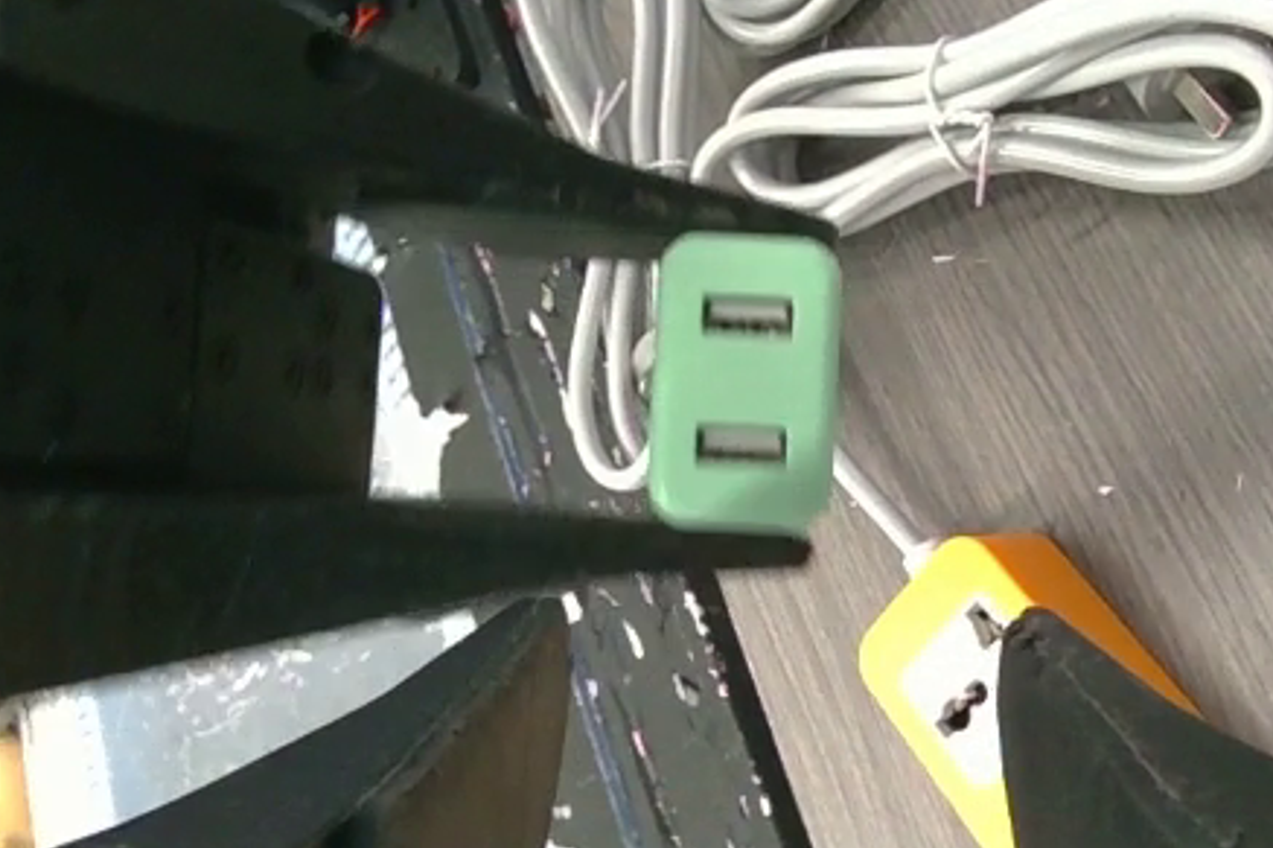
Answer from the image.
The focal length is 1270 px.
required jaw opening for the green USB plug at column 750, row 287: 0.025 m.
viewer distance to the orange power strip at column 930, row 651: 0.296 m.
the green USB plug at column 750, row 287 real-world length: 0.040 m.
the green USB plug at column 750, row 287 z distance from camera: 0.173 m.
